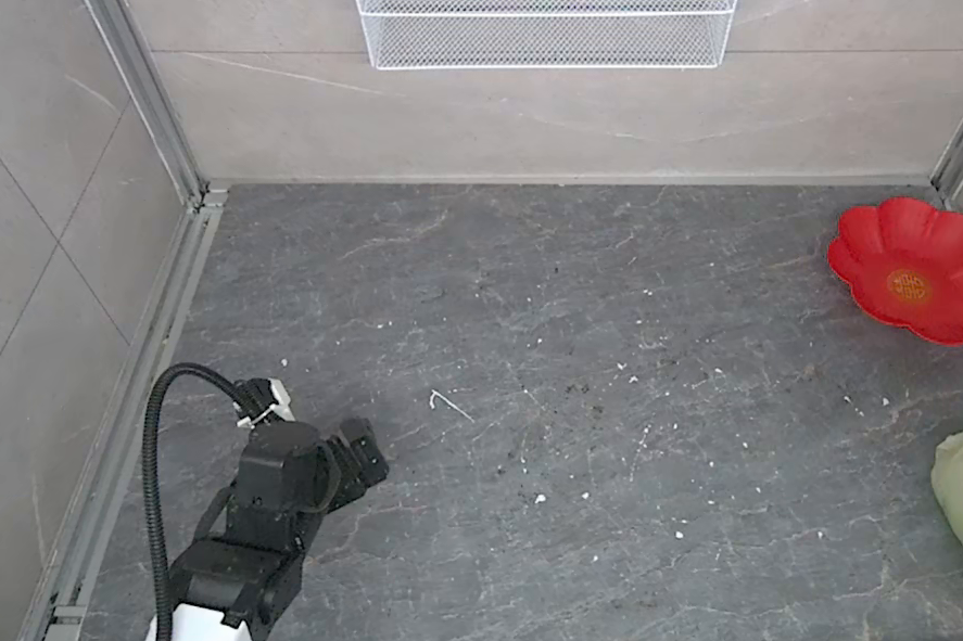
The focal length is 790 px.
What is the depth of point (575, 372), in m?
1.02
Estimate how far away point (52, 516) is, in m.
0.91
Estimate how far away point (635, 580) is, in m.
0.86
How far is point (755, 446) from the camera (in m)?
0.96
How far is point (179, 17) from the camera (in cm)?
104.3
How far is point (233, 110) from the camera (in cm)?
116.7
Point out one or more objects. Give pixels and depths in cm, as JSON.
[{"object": "red flower-shaped plastic plate", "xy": [933, 272], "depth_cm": 112.4}, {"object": "white wire mesh basket", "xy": [668, 4], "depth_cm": 89.8}]
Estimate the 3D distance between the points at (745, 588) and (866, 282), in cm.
46.9
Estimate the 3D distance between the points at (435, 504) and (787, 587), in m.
0.40
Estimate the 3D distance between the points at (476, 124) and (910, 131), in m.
0.65
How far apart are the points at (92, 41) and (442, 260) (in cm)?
53.2
